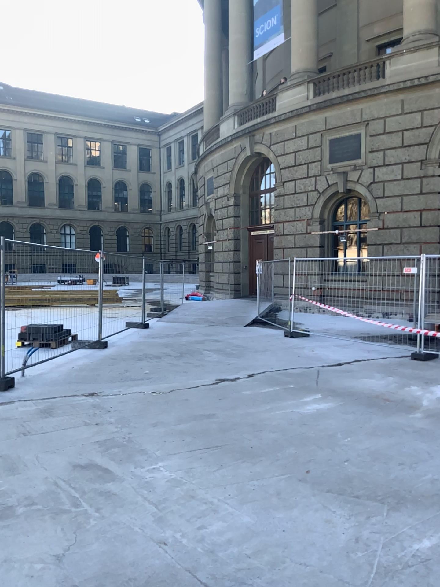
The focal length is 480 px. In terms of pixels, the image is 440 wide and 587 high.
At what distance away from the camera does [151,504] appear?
10.4 ft

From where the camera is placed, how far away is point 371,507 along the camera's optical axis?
3201mm

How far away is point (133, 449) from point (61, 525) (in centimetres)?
125

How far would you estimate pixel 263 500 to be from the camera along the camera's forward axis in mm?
3266

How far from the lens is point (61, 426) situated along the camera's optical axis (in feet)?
15.3

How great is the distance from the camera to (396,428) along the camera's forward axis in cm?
472

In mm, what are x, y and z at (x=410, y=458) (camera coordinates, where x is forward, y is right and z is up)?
(3996, 1589, -1425)

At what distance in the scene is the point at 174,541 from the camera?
2.75 m

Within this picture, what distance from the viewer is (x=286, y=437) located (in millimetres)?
4492

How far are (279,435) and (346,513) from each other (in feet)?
4.81

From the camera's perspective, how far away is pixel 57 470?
3.68 meters

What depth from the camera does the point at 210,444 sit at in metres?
4.28

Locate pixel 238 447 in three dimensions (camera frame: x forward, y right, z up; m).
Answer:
(4.24, 0.17, -1.41)

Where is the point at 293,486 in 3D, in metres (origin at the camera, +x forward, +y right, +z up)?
(3.48, 0.54, -1.44)
